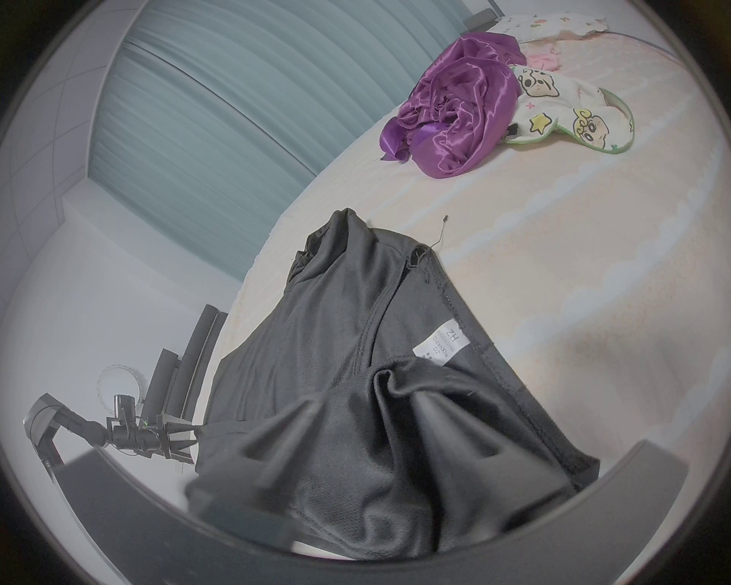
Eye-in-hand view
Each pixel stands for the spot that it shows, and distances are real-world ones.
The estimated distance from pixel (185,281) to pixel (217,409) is 228.6 cm.
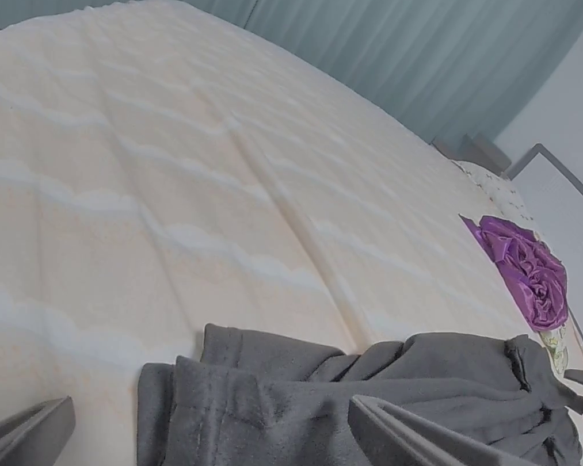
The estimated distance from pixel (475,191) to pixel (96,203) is 155.3 cm.
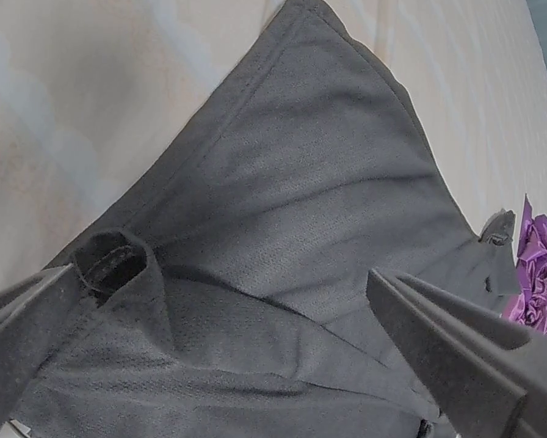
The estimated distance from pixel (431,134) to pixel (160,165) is 26.6 cm.
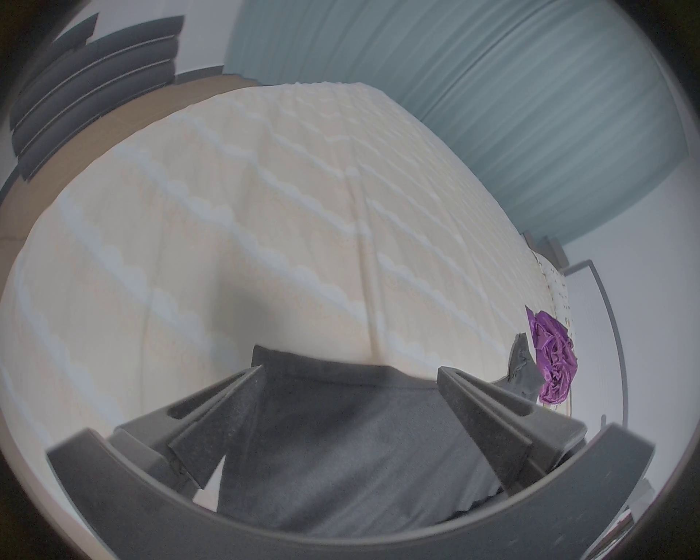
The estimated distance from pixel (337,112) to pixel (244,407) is 47.4 cm.
